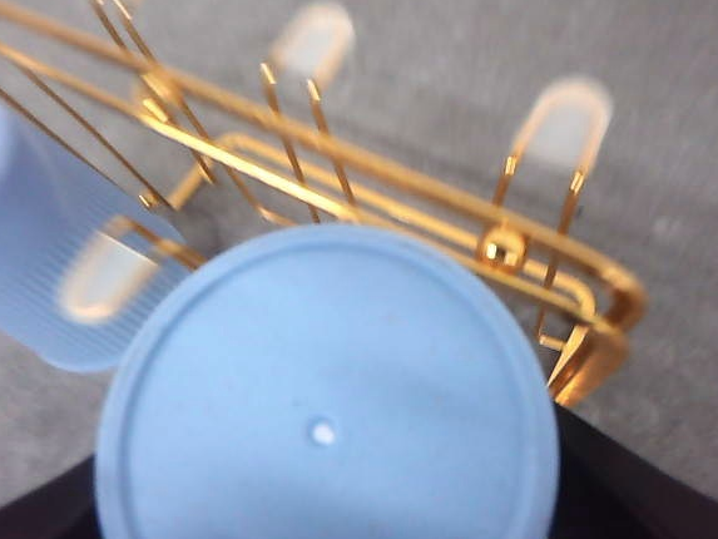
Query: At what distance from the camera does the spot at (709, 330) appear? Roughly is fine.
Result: about 255 millimetres
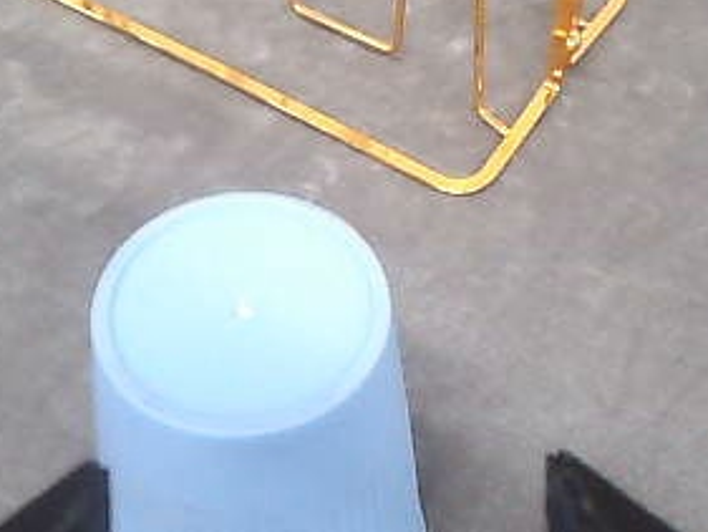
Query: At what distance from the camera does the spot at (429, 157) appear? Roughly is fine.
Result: about 382 millimetres
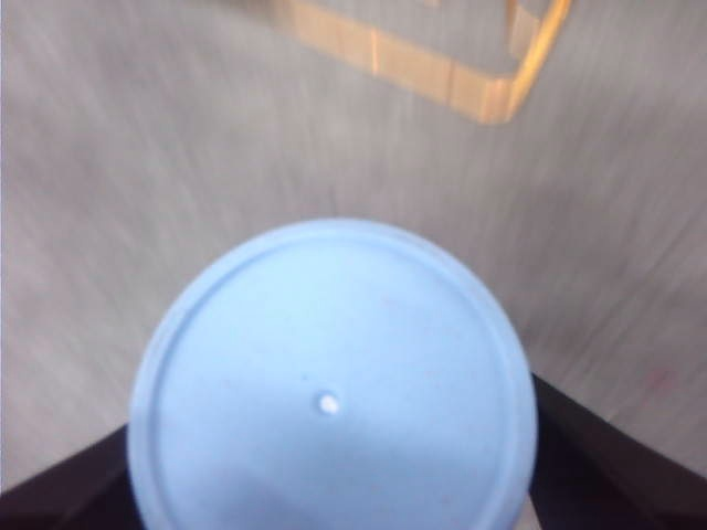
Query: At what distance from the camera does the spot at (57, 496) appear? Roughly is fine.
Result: about 70 millimetres
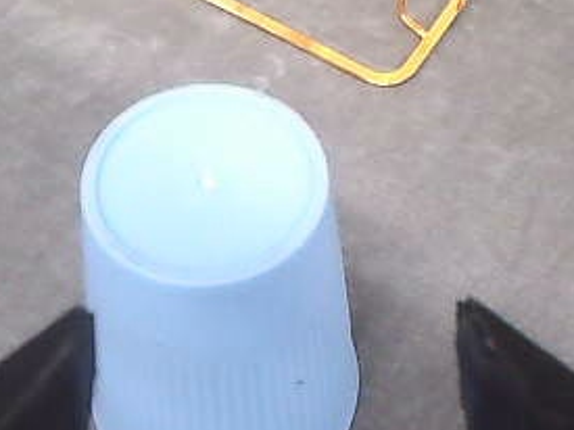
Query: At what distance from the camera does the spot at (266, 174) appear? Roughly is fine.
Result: about 218 millimetres
